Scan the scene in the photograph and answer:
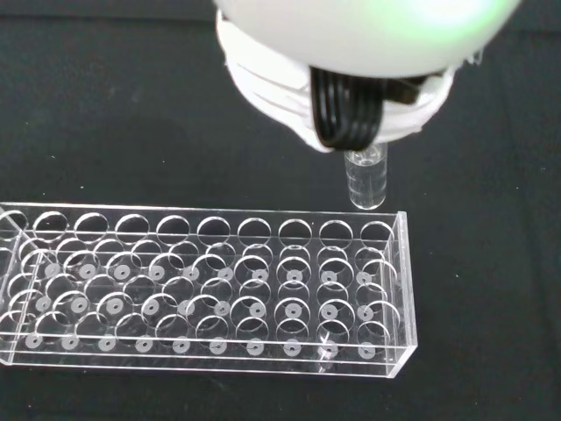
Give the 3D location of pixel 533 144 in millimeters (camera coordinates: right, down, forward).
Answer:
(202, -54, 436)

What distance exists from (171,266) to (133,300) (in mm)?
34

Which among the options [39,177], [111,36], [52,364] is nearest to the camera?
[52,364]

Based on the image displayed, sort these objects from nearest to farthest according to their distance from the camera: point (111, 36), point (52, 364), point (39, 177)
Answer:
point (52, 364) → point (39, 177) → point (111, 36)

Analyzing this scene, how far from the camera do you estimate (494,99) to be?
45.9cm

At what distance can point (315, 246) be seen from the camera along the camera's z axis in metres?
0.386

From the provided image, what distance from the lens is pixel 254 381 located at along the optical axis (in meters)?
0.344

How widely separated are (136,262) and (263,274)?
90 mm

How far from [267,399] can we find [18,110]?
0.311 metres

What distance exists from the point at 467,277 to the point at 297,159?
0.154 m

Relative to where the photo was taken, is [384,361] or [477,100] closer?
[384,361]

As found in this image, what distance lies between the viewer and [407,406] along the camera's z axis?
337mm

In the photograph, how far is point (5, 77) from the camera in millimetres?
466

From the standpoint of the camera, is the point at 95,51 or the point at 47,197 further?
the point at 95,51

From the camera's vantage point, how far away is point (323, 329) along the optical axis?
1.174 feet

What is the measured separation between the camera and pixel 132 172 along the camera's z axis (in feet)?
1.377

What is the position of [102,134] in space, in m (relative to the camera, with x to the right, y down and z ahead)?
(-0.147, -0.062, 0.437)

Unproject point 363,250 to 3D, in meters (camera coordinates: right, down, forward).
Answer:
(0.058, 0.028, 0.386)

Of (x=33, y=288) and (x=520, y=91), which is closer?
(x=33, y=288)

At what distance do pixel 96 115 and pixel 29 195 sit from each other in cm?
8.6

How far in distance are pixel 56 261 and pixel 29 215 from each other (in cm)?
4.5

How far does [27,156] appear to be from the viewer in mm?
426

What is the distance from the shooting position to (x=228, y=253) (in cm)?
38.3
